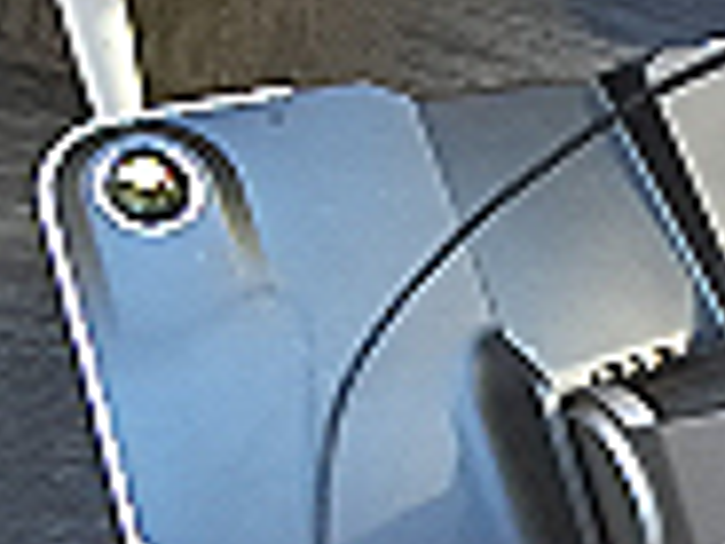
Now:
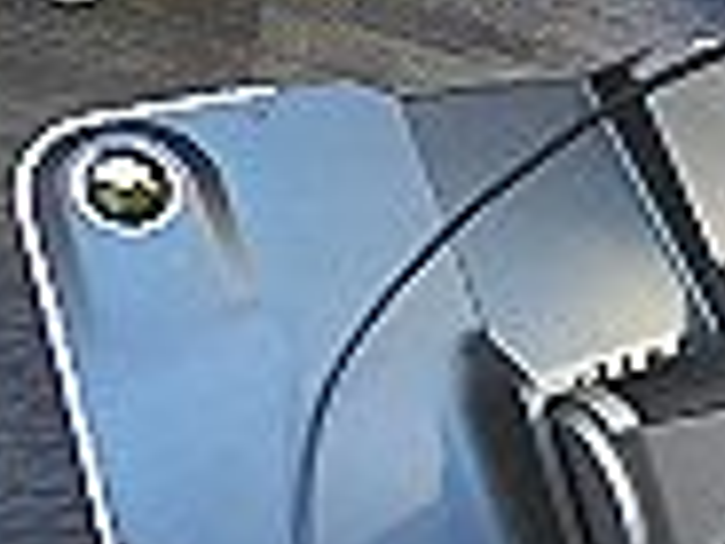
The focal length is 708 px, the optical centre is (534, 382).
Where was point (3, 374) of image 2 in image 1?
[61, 505]
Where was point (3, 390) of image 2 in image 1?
[61, 521]
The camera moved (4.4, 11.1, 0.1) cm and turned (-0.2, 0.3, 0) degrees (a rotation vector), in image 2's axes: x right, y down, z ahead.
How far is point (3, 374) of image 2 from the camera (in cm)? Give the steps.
In image 1: (61, 505)
Lens distortion: small
Without the rotation = (61, 505) rotated by (0.2, -0.3, 0) degrees = (56, 503)
Disparity in y = 503 − 374 = 129 px
Pixels from centre = 503 − 382 = 121 px
Depth = (focal length × move down − pixels from centre × move ahead) ÷ disparity = (708 × 11.1 − 121 × 0.1) ÷ 129 = (7858.8 − 12.1) ÷ 129 = 7846.7 ÷ 129 = 60.8 cm
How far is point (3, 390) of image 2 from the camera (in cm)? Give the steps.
In image 1: (61, 521)
Lens distortion: small
Without the rotation = (61, 521) rotated by (0.2, -0.3, 0) degrees = (56, 519)
Disparity in y = 519 − 390 = 129 px
Pixels from centre = 519 − 382 = 137 px
Depth = (focal length × move down − pixels from centre × move ahead) ÷ disparity = (708 × 11.1 − 137 × 0.1) ÷ 129 = (7858.8 − 13.7) ÷ 129 = 7845.1 ÷ 129 = 60.8 cm
